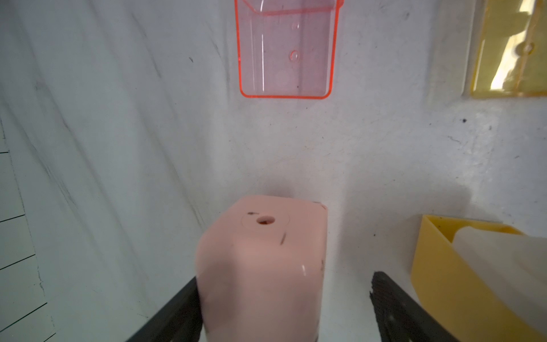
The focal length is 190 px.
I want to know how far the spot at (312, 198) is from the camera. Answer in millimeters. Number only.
136
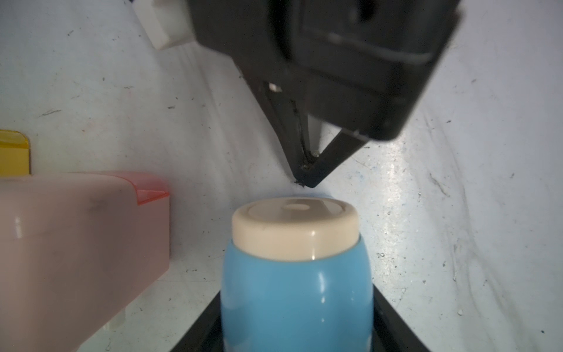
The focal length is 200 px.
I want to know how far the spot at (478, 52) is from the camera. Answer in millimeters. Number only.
125
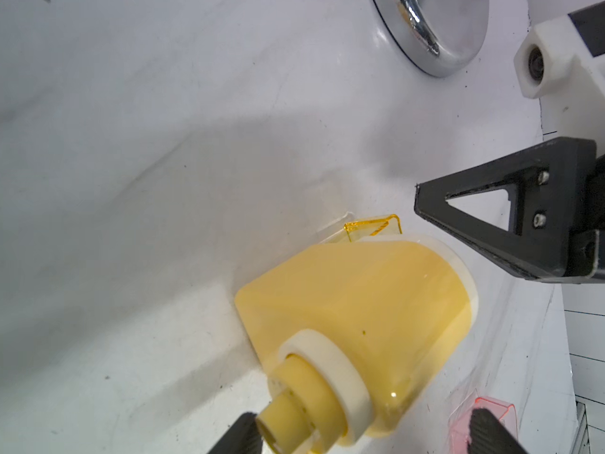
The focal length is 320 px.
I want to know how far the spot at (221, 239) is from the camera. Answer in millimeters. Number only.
144
